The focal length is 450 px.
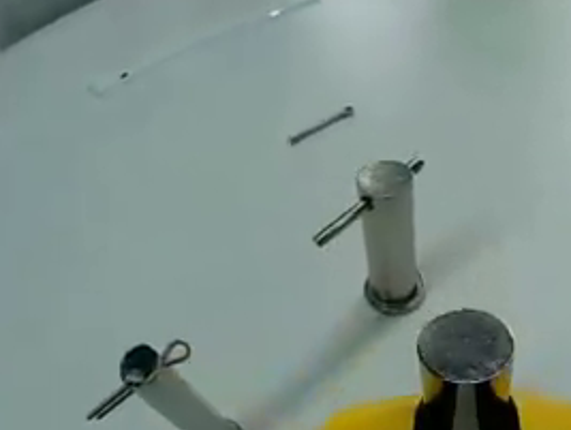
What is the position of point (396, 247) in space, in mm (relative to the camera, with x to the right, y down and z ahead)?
(40, 12, 162)

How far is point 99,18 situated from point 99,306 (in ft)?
2.221

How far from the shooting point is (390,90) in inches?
12.65

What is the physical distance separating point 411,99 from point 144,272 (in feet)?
0.696

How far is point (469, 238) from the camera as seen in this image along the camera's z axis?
20.4cm

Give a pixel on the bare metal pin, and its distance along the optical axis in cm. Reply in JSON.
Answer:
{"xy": [463, 354], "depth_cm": 8.4}

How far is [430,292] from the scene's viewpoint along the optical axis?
187 mm

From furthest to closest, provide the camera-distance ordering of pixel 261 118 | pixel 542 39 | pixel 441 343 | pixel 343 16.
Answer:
pixel 343 16
pixel 542 39
pixel 261 118
pixel 441 343

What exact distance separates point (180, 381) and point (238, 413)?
5.0cm

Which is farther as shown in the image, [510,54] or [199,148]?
[510,54]

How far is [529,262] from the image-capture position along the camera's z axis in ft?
0.604

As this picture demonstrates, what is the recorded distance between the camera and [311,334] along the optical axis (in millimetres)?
187

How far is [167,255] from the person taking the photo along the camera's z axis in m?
0.242

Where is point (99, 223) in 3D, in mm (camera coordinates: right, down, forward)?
(-123, 6, 277)

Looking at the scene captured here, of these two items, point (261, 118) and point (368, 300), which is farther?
point (261, 118)

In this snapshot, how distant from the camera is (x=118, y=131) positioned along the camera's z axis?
363mm

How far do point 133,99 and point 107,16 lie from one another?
429 millimetres

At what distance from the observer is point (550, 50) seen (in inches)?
13.25
